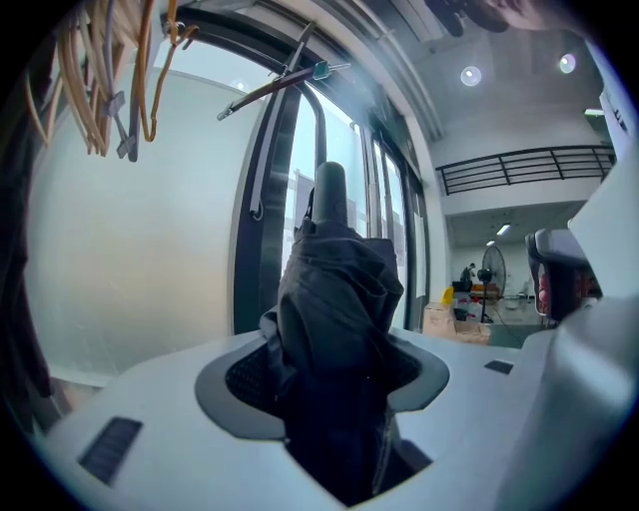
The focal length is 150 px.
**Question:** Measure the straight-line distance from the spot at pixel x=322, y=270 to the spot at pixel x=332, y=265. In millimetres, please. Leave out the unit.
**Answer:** 7

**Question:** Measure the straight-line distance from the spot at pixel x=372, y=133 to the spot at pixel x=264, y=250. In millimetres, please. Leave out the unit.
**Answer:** 1429

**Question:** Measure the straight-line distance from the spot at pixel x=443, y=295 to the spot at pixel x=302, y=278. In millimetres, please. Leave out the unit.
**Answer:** 2447

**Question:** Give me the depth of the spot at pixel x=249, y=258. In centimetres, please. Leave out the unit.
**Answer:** 40

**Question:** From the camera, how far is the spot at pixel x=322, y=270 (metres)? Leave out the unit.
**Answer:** 0.09

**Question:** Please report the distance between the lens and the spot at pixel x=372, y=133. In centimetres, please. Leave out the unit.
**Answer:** 112

